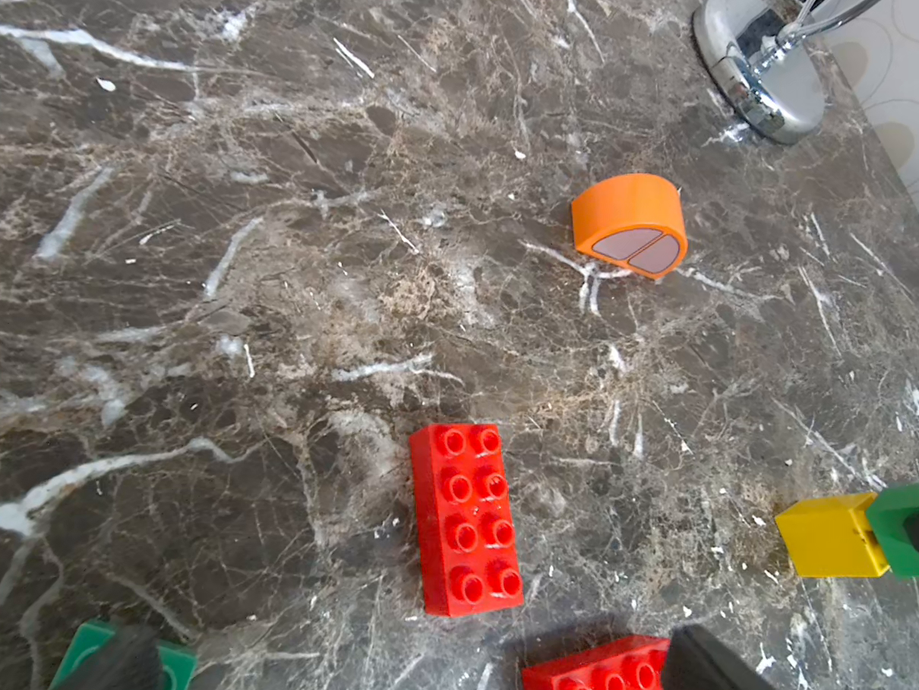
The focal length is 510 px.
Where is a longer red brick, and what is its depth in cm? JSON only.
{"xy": [466, 520], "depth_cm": 18.9}
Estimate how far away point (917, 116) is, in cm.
58.8
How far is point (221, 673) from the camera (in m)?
0.158
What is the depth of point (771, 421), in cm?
31.5
